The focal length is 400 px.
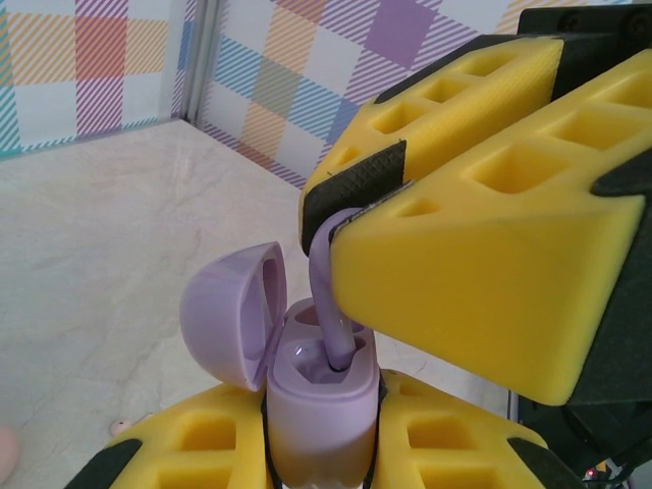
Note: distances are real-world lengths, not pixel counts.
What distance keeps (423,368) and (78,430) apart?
36.6cm

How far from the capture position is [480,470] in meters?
0.06

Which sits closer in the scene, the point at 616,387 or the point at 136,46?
the point at 616,387

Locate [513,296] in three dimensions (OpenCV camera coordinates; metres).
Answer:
(0.026, 0.007, 0.053)

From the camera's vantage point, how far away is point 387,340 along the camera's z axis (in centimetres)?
51.0

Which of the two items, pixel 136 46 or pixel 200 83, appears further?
pixel 200 83

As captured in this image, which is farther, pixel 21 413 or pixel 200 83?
pixel 200 83

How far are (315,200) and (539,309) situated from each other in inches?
1.55

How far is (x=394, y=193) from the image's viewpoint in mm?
64

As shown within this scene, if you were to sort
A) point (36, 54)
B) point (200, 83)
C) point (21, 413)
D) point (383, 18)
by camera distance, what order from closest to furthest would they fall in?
point (21, 413) < point (36, 54) < point (383, 18) < point (200, 83)

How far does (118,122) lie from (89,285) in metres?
0.40

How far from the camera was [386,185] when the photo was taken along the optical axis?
0.07 meters

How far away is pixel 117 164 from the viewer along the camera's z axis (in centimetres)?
59.4

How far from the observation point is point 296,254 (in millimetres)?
583

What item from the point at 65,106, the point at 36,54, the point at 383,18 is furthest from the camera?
the point at 383,18

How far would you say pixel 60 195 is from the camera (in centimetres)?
50.0

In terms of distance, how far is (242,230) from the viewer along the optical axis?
579 mm

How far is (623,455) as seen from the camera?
36.7 centimetres

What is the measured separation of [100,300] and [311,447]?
1.339ft

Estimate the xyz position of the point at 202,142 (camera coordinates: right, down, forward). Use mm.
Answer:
(-219, -192, 740)

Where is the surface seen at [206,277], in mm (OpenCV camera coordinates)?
(-21, 6, 72)

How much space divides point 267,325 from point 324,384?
0.02 m

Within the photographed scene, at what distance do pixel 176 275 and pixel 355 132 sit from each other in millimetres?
427
